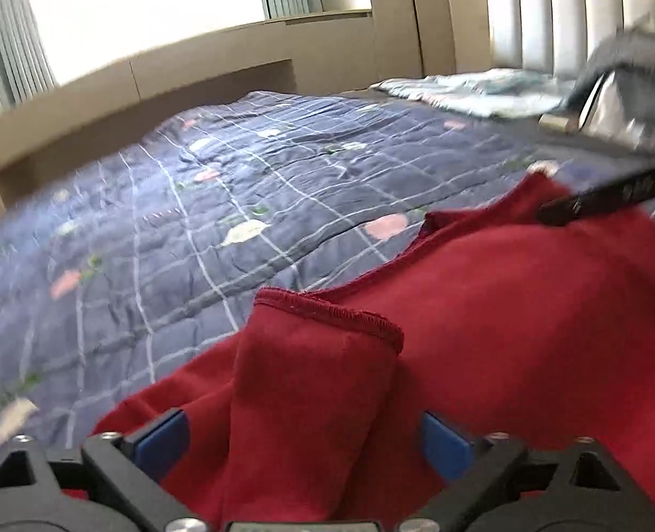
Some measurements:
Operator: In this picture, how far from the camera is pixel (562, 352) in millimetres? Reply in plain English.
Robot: Pixel (562, 352) sits about 171 mm away.
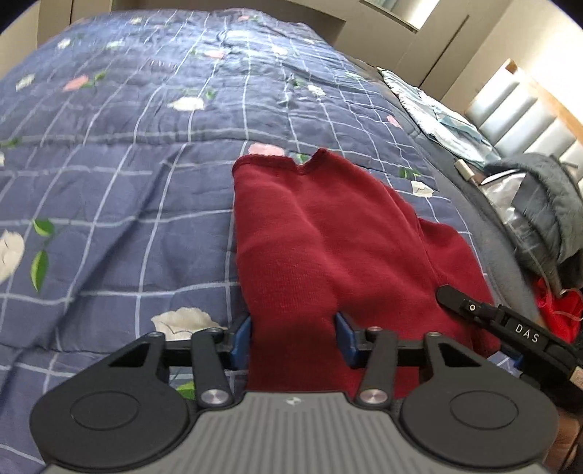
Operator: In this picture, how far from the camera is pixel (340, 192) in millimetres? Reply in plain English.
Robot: Pixel (340, 192) sits about 221 mm away.
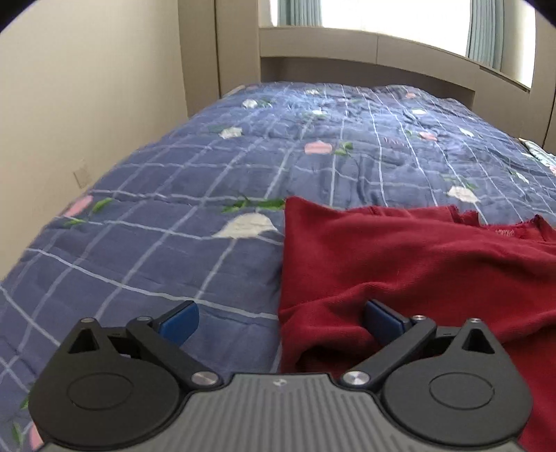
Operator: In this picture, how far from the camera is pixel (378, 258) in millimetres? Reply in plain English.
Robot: Pixel (378, 258) sits about 166 mm away.
